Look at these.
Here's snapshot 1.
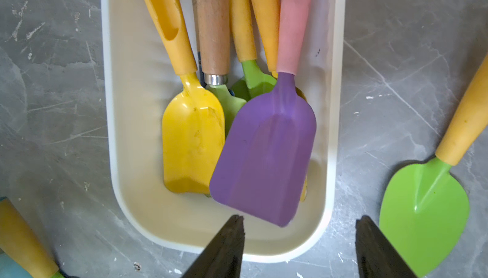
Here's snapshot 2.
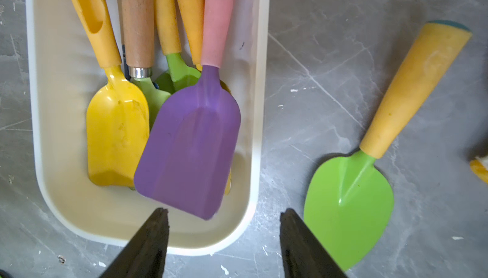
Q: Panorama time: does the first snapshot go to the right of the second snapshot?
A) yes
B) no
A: B)
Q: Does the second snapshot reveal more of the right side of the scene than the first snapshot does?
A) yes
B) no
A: A)
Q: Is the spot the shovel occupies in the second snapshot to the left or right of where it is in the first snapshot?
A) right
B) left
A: B)
